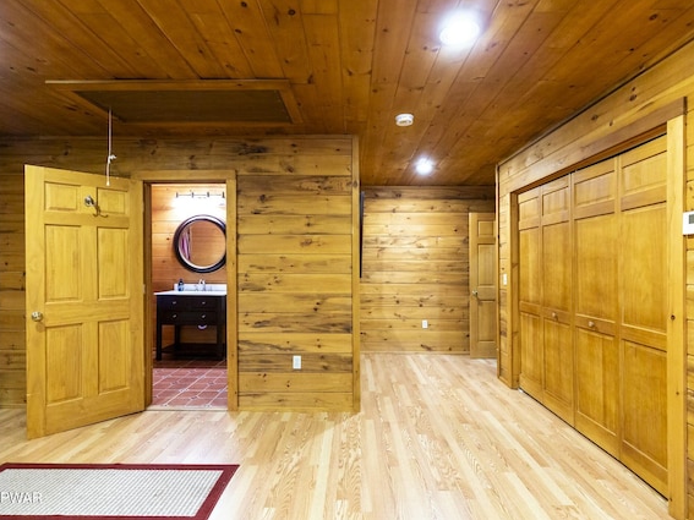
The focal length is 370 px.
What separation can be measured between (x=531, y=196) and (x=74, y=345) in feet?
13.0

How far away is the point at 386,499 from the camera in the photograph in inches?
76.0

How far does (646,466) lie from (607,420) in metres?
0.35

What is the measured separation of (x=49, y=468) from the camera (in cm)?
220

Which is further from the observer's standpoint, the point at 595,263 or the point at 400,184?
the point at 400,184

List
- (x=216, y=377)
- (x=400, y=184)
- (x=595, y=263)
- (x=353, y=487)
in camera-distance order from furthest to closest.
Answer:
(x=400, y=184) > (x=216, y=377) > (x=595, y=263) > (x=353, y=487)

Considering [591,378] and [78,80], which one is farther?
[591,378]

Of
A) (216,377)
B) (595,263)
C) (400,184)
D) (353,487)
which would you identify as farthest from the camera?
(400,184)

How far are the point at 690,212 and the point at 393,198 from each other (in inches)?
144

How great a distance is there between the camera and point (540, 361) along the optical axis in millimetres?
3229

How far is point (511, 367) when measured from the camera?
144 inches

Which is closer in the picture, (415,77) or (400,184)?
(415,77)

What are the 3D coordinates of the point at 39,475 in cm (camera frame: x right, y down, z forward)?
(-179, 125, 212)

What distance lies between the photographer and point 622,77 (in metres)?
2.16

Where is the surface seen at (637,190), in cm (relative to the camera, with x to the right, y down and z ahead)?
(170, -41, 218)

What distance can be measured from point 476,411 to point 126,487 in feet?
8.32

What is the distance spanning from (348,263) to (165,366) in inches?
113

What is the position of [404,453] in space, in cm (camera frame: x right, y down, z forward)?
(37, 126, 240)

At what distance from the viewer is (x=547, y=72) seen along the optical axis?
211cm

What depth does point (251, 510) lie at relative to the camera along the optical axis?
183cm

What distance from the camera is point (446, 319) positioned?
5.17 metres

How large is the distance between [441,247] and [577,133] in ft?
8.73

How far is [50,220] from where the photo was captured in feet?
8.63
